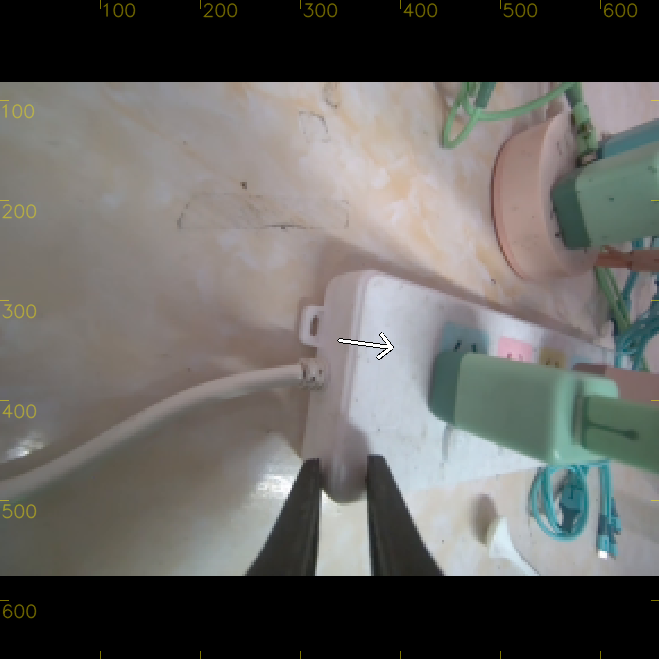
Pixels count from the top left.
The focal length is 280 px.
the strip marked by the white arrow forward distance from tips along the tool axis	0.025 m
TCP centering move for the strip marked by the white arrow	0.020 m to the right / 0.032 m up
